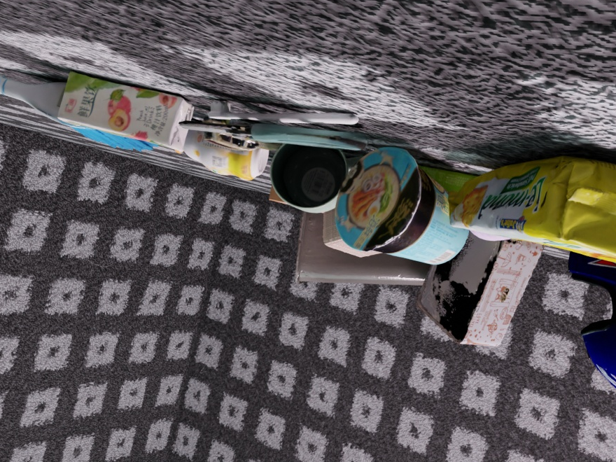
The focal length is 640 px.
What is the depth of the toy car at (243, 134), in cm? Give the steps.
Edges: (207, 138), (282, 144)
True size across the view ≈ 8.3 cm
Size in pixels = √((282 − 207)² + (144 − 138)²) = 75 px
Distance = focal length × true size ÷ size in pixels = 640 × 8.3 ÷ 75 = 70.8 cm
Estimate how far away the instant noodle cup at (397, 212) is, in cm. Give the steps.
Edges: (335, 230), (468, 230)
True size across the view ≈ 14.1 cm
Size in pixels = 468 − 335 = 133 px
Distance = focal length × true size ÷ size in pixels = 640 × 14.1 ÷ 133 = 67.8 cm
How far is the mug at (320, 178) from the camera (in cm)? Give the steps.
Edges: (272, 160), (357, 160)
True size across the view ≈ 9.8 cm
Size in pixels = 357 − 272 = 85 px
Distance = focal length × true size ÷ size in pixels = 640 × 9.8 ÷ 85 = 73.8 cm
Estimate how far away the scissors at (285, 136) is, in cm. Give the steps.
Edges: (181, 125), (366, 141)
True size across the view ≈ 17.6 cm
Size in pixels = √((366 − 181)² + (141 − 125)²) = 186 px
Distance = focal length × true size ÷ size in pixels = 640 × 17.6 ÷ 186 = 60.6 cm
